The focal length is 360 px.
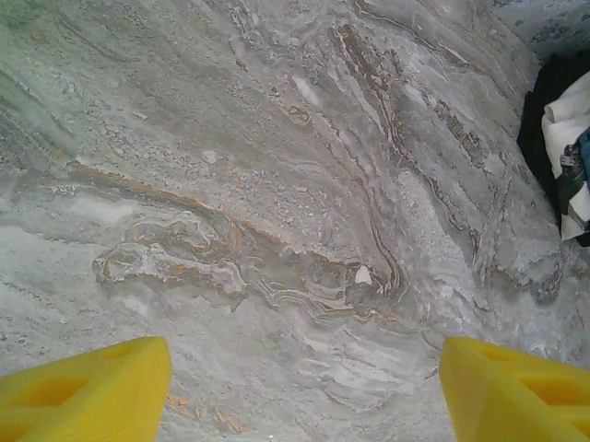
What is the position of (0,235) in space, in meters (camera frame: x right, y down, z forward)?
(-0.164, 0.008, 0.196)

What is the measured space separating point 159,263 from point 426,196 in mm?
294

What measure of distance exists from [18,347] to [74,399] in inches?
7.16

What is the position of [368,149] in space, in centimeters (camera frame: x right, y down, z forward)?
(6.9, -7.2, 36.1)

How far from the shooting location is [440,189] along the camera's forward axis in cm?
42.3

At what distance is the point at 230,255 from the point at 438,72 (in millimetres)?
348

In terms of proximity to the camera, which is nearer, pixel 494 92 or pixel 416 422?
pixel 416 422

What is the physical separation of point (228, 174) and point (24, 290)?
14.5 cm

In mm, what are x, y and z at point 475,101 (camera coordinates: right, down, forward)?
(236, -161, 482)

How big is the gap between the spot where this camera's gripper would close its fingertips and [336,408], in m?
0.258

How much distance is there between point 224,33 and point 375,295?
0.871ft

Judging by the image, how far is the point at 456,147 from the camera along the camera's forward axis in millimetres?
450

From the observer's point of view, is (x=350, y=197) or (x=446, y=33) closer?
(x=350, y=197)

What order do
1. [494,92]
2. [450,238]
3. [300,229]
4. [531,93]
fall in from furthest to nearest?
[531,93] → [494,92] → [450,238] → [300,229]

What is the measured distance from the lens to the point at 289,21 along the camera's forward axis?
1.047ft

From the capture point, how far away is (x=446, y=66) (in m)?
0.451

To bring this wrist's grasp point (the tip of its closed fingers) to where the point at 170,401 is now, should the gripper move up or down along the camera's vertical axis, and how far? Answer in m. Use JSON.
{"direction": "down", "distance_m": 0.085}

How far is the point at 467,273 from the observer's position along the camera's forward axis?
1.448ft

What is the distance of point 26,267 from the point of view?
20.2 cm

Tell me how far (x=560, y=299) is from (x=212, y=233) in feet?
1.955

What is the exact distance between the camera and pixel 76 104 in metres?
0.222

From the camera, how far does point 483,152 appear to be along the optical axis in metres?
0.484

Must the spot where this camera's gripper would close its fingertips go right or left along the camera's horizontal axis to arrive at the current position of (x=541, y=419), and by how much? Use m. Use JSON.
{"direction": "right", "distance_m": 0.037}

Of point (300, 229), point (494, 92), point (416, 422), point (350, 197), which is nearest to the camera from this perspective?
point (300, 229)

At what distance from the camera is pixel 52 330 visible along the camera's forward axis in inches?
8.11

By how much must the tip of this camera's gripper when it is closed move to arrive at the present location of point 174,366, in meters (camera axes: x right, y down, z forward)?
(-0.085, 0.062, 0.149)

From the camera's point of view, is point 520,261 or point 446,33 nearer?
point 446,33
